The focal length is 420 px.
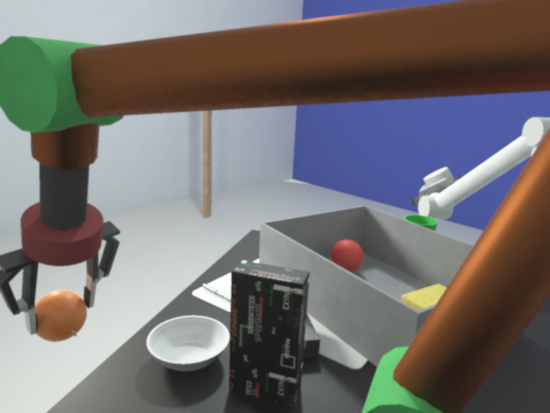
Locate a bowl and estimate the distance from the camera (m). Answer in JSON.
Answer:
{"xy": [188, 342], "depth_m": 0.666}

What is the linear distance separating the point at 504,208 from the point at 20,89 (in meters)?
0.384

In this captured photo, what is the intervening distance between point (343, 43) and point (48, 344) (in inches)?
89.60

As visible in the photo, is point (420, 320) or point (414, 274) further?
point (414, 274)

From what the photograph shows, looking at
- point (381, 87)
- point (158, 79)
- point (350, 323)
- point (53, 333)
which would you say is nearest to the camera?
point (381, 87)

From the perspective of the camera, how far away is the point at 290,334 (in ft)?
1.715

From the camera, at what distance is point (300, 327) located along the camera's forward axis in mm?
522

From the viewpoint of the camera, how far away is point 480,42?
246 mm

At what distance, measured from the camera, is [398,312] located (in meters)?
0.586

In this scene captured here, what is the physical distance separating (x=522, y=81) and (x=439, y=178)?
104.1 centimetres

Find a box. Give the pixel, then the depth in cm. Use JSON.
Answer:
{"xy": [267, 331], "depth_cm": 53.1}

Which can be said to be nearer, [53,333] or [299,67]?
[299,67]

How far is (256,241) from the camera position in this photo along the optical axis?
110.2 cm

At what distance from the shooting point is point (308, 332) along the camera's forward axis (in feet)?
2.160

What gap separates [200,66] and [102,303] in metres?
2.447

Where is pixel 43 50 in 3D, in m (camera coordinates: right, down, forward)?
(-0.180, -0.121, 0.328)

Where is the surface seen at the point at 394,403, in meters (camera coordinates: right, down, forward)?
(0.093, 0.152, 0.327)

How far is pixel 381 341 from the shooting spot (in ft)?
2.031

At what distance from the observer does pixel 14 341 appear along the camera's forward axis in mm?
2084
